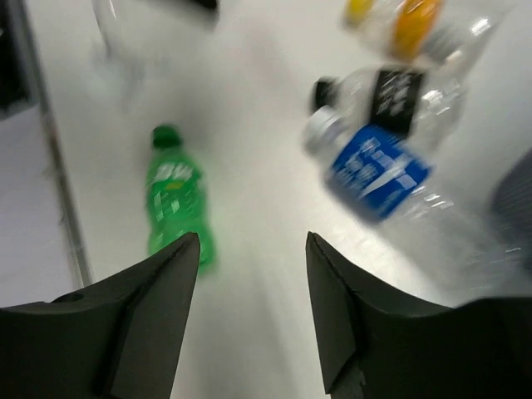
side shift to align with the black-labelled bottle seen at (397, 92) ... right: 0.122 m
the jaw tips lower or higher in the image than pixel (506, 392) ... higher
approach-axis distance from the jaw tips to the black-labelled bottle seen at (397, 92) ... 0.177 m
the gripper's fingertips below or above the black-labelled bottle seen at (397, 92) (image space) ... below
